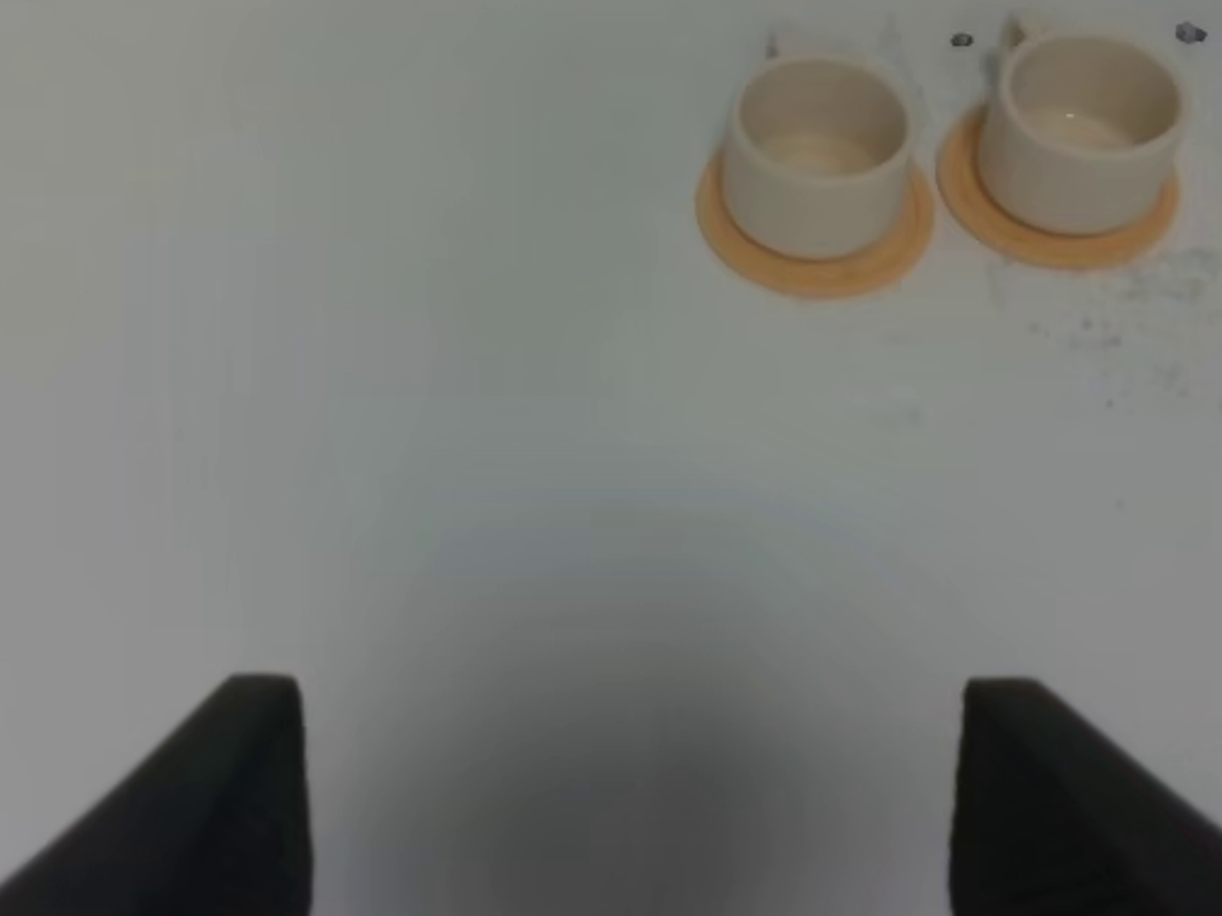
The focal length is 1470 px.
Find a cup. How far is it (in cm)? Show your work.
Position in the image: (819, 137)
Edges: (803, 259), (830, 56)
Apparent span = sqrt((830 - 803)**2 + (259 - 56)**2) = 205 px
Physical span ~ 6.3 cm
Distance from the camera = focal length * physical span / apparent span = 1470 * 6.3 / 205 = 45.2 cm
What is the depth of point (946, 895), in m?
0.336
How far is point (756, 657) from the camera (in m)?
0.370
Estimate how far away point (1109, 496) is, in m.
0.398
